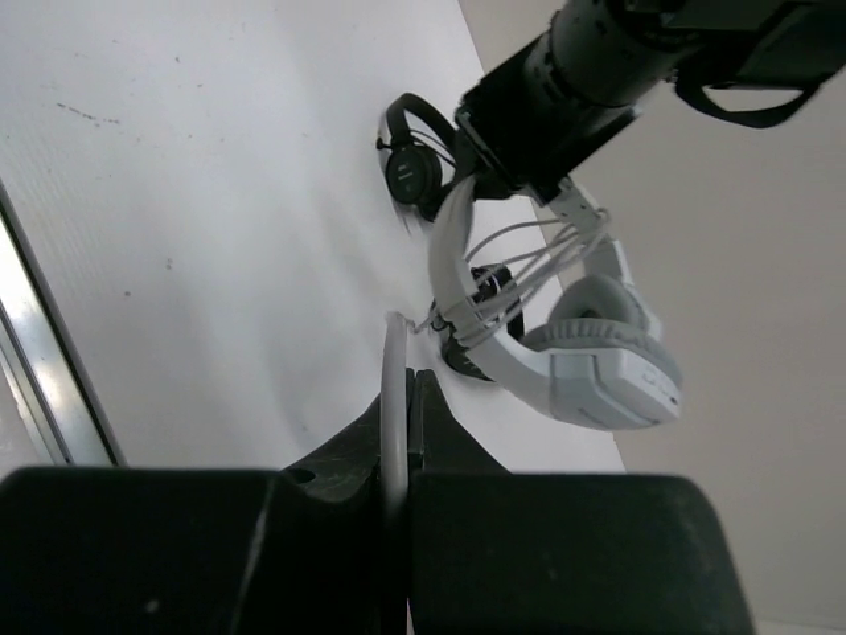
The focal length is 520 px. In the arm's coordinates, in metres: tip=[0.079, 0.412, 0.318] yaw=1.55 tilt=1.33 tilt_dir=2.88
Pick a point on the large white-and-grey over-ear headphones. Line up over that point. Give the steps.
Large white-and-grey over-ear headphones: pixel (591, 369)
Spot straight below the gripper: (116, 452)
Error right in the image ≈ 0.187 m
Error up in the image ≈ 0.047 m
Image right, in the arm's axes = (cos(yaw), sin(yaw)) = (cos(1.55), sin(1.55)) = (0.021, 1.000)
Image up, in the arm's axes = (-sin(yaw), cos(yaw)) = (-1.000, 0.021)
Move = error right · image right + error up · image up = 0.187 · (0.021, 1.000) + 0.047 · (-1.000, 0.021) = (-0.043, 0.188) m
Goal = tip + move = (0.079, 0.412) + (-0.043, 0.188) = (0.036, 0.600) m
Length of the move = √((-0.043)² + 0.188²) = 0.193 m
Lined up before the move (within 0.02 m)? 0.193 ≥ 0.02, so no
